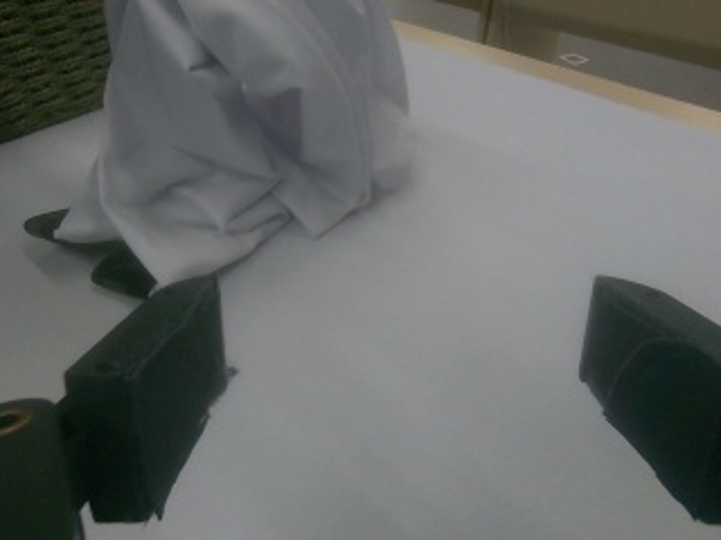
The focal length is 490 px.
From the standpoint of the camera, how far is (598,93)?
46.4 centimetres

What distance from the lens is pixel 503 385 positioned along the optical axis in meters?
0.204

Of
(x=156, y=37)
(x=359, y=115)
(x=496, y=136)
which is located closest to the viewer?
(x=156, y=37)

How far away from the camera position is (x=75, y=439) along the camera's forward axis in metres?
0.063

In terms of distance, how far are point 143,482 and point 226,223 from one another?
0.195 m

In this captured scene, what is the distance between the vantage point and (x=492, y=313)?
23.3 cm

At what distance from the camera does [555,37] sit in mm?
1877

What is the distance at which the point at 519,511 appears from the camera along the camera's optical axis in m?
0.167

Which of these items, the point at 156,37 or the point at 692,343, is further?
the point at 156,37

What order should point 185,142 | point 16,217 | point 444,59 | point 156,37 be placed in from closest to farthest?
point 156,37, point 185,142, point 16,217, point 444,59

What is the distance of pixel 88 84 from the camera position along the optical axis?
0.366 meters

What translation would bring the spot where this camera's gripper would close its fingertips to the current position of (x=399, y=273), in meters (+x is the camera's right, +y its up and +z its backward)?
(0.012, 0.005, -0.139)

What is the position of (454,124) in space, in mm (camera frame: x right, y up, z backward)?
(70, 109, -367)

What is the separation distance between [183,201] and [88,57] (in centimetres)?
20.3

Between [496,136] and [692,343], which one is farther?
[496,136]

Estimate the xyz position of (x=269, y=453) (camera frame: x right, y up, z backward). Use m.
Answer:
(-0.034, -0.068, -0.182)

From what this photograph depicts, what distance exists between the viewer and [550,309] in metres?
0.235

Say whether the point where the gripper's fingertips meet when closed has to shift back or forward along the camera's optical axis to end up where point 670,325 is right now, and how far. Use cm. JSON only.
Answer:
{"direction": "back", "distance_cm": 3.7}

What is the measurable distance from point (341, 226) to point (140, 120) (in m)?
0.115

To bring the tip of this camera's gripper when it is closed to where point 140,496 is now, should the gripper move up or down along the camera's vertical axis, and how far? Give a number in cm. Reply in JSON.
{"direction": "down", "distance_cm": 2.5}

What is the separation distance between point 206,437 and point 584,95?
1.293 ft

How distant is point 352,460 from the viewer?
0.591ft

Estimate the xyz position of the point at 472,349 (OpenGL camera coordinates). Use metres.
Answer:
(0.049, -0.035, -0.217)

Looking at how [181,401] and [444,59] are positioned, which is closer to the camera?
[181,401]

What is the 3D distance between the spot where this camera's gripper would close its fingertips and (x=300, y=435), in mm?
99

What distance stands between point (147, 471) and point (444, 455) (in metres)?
0.135

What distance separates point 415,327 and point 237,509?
106 mm
